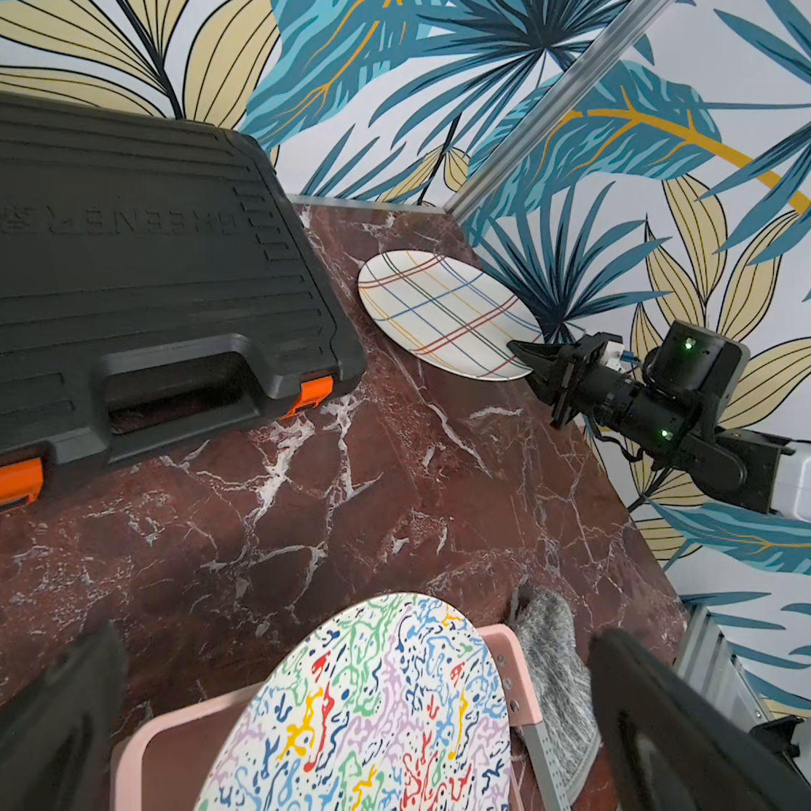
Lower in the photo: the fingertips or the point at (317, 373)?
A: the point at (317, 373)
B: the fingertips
B
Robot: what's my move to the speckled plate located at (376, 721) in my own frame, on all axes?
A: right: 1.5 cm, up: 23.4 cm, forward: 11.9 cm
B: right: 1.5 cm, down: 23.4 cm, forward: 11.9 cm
B
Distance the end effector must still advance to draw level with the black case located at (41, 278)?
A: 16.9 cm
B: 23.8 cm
B
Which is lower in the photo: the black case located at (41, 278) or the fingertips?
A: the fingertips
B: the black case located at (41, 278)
A
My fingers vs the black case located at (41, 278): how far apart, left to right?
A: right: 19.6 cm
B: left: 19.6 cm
B
